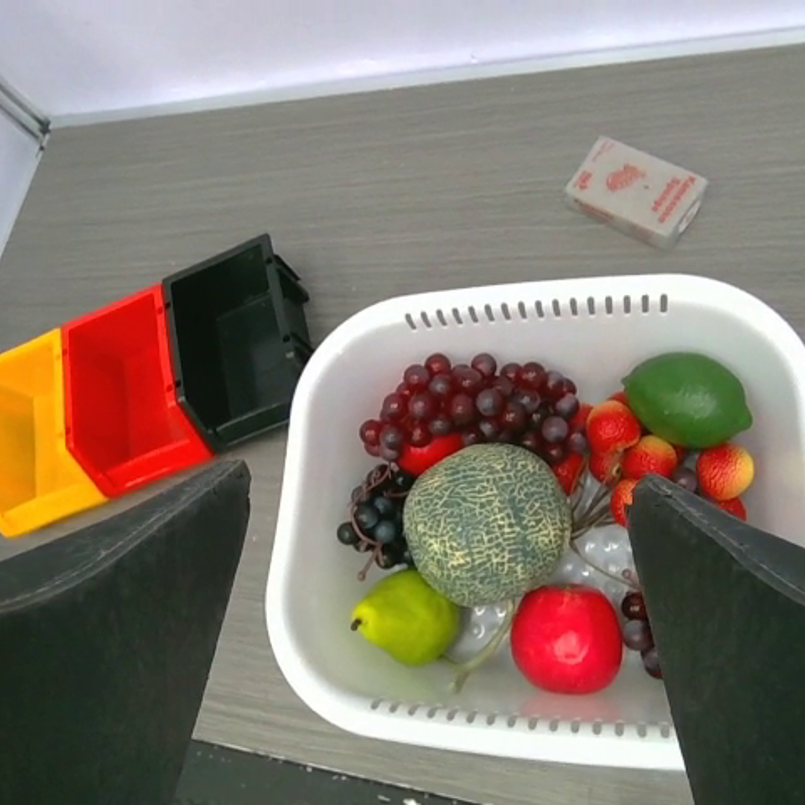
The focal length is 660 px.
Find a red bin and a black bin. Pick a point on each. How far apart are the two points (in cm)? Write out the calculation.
Red bin: pixel (129, 431), depth: about 68.7 cm
Black bin: pixel (237, 319), depth: about 69.9 cm
Difference in the image plane: about 16.2 cm
Depth difference = 69.9 - 68.7 = 1.2 cm
Distance = sqrt(difference in the image plane^2 + depth difference^2) = sqrt(16.2^2 + 1.2^2) = 16.2 cm
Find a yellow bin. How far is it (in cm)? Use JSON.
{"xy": [25, 482], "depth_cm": 68.6}
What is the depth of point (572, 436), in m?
0.503
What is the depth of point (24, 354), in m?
0.671
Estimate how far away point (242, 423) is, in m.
0.606
